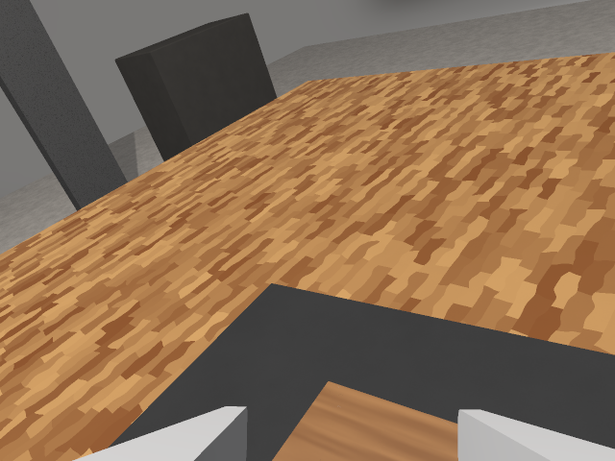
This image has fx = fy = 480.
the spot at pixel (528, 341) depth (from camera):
0.254 metres
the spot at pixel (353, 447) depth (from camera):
0.171 metres
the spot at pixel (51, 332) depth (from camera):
0.420 metres
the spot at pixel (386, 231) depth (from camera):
0.394 metres
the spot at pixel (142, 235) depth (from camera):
0.541 metres
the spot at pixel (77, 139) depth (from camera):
2.529 metres
